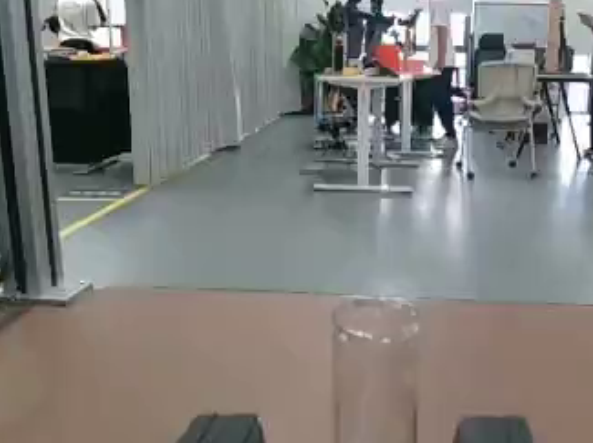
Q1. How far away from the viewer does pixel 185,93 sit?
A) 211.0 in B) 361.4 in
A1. A)

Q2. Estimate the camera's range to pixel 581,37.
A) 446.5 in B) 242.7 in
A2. B)

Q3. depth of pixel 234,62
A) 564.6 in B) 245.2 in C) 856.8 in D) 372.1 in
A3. B)

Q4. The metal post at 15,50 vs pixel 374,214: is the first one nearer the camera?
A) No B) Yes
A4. B)

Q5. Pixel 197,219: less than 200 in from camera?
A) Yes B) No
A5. A)

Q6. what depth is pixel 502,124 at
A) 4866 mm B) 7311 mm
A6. A)

